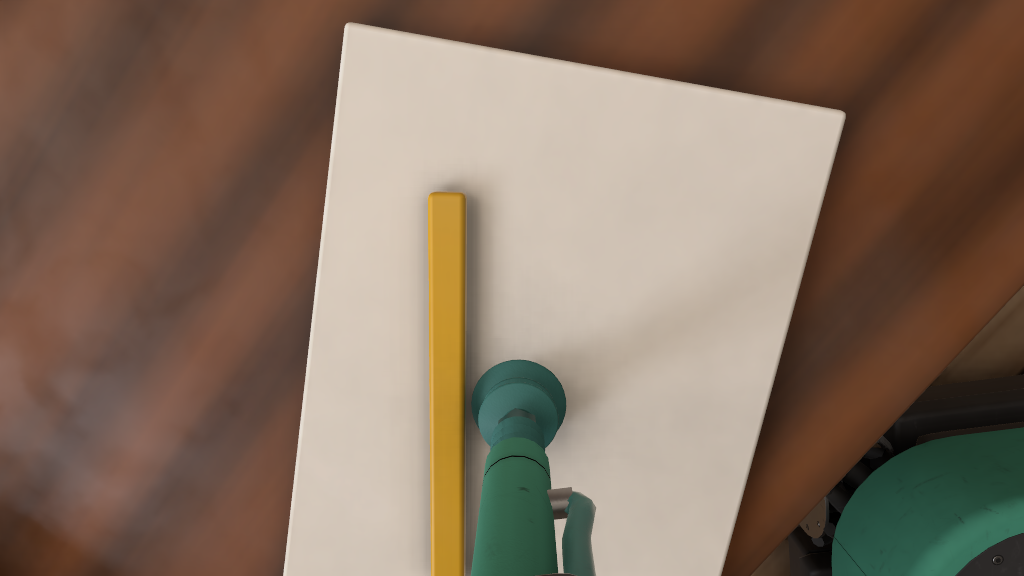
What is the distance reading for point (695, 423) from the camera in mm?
219

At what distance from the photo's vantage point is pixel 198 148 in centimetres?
21.5

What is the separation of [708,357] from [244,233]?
16.6 cm

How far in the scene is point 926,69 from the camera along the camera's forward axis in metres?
0.21

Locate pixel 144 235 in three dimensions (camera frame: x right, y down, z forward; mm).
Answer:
(-129, -18, 221)

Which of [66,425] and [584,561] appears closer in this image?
[584,561]

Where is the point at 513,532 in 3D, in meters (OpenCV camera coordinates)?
(0.000, 0.050, 0.129)

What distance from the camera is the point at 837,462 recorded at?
0.23m

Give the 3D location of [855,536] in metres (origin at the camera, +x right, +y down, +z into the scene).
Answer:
(0.296, 0.214, 0.545)

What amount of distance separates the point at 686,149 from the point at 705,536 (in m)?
0.14

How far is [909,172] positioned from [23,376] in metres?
0.32

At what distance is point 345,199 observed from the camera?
0.675ft

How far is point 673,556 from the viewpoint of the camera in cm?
23.0

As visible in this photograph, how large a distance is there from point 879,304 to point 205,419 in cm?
24.7

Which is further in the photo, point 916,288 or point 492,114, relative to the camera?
point 916,288

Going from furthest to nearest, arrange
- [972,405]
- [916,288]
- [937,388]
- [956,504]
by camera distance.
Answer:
[937,388] → [972,405] → [956,504] → [916,288]

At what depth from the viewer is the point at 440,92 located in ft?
0.65

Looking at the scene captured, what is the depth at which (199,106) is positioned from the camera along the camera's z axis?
21.2 cm

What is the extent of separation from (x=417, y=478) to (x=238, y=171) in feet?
0.41

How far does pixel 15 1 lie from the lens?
0.21 meters

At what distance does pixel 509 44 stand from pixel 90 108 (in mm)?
143

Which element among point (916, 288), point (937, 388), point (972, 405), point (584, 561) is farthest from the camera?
point (937, 388)

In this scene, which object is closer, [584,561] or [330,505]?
[584,561]
